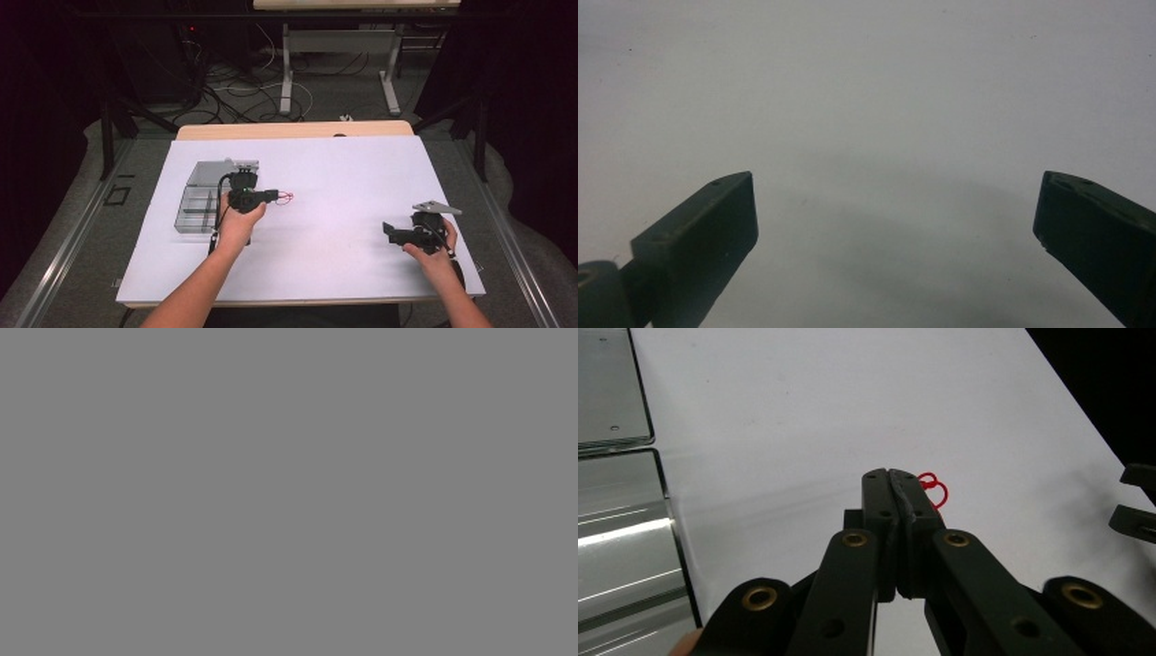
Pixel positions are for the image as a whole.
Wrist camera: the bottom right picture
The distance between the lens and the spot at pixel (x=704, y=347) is 8.6 in.
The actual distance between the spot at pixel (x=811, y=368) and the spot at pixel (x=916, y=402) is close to 4.0 in.
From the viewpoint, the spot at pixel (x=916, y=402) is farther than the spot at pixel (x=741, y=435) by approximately 3.3 in.
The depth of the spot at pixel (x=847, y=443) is 9.2 in.
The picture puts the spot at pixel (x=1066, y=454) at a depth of 14.1 in.
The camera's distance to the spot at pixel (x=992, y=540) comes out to 9.9 in.
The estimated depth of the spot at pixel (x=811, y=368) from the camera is 9.9 in.
